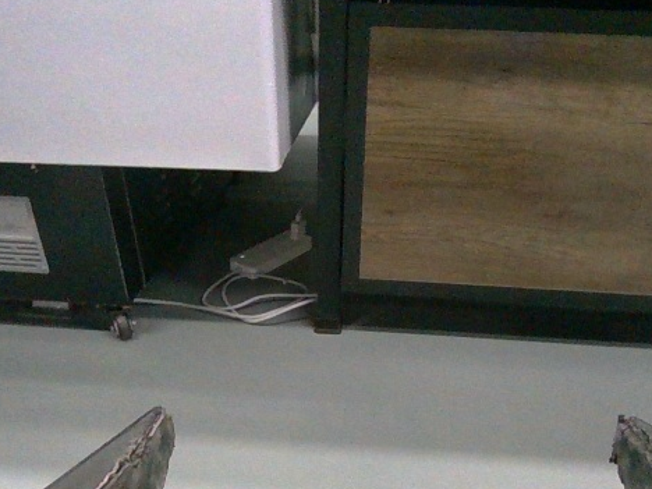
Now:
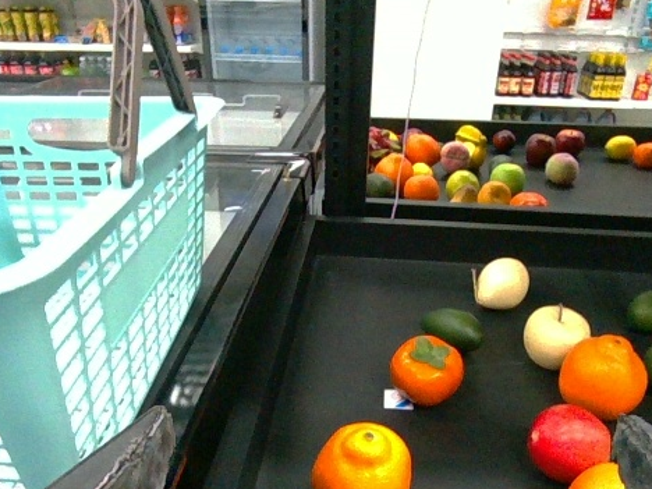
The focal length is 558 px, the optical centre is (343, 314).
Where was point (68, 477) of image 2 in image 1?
on the gripper
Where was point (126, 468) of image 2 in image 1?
on the gripper
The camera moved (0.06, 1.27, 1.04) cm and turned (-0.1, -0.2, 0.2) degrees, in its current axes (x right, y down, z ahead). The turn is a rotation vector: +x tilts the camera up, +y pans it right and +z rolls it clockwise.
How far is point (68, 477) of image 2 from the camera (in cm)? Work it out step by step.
Match in image 1: it moves with the camera, so can't triangulate
Estimated depth ~ 7.6 cm
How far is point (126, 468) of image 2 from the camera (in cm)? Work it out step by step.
Match in image 1: it moves with the camera, so can't triangulate
Estimated depth ~ 8.2 cm
